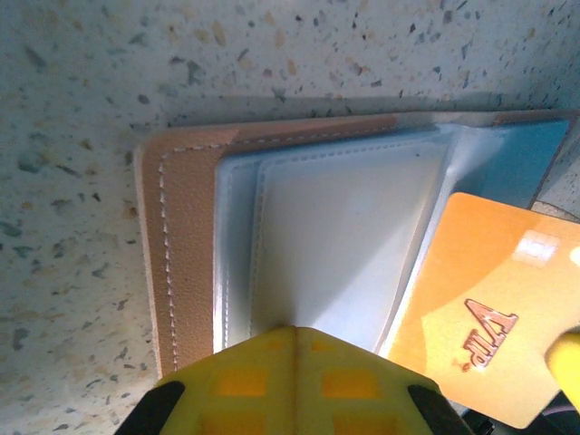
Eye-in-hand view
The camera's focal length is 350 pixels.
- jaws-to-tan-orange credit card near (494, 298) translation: right by 2.4 in; up by 0.0 in; forward by 0.7 in
